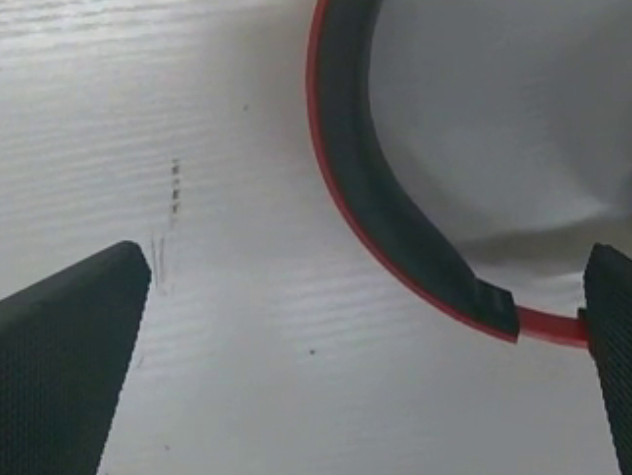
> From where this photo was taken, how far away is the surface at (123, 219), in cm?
About 27.7 centimeters.
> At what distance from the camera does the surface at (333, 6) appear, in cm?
About 21.9 centimeters.
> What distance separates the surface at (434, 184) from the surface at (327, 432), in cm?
About 10.7 centimeters.
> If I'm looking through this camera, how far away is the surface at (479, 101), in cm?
About 26.2 centimeters.
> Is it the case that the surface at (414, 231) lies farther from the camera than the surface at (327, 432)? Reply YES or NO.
NO.
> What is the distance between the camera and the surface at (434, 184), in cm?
About 27.3 centimeters.
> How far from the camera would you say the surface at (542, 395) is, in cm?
About 30.3 centimeters.
